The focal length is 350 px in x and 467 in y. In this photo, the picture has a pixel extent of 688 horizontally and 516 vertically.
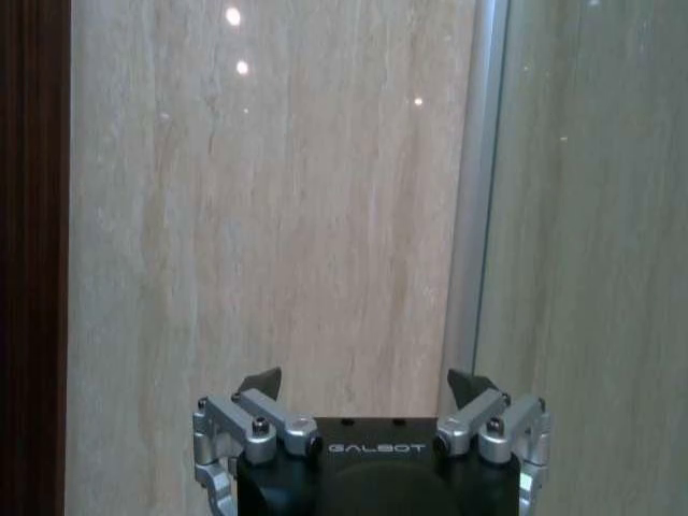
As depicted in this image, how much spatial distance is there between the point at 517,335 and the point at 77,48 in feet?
2.040

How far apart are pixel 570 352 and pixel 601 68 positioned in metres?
0.261

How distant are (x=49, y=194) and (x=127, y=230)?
0.077 m

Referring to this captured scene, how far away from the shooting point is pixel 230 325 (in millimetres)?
455

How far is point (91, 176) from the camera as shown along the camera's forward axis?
40.0cm

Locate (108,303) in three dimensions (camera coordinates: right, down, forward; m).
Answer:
(-0.290, 0.034, 0.416)

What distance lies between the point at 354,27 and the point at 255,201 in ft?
0.707

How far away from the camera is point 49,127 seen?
1.219 feet

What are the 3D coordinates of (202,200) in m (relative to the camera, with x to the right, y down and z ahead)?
(-0.181, -0.061, 0.432)

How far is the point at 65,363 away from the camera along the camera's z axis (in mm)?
404

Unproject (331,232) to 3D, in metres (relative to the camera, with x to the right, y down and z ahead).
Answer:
(-0.022, -0.033, 0.476)

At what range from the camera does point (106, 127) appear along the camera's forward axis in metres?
0.399

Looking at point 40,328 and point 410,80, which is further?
point 410,80

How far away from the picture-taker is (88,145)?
0.397 m

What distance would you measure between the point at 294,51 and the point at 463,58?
0.243m

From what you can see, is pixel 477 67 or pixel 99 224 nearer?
pixel 99 224

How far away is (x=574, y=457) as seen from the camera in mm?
413

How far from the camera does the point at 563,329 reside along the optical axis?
44.2 centimetres

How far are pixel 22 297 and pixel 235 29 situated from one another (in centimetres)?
33.2

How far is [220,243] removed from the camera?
1.449ft

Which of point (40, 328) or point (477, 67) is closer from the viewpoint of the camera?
point (40, 328)
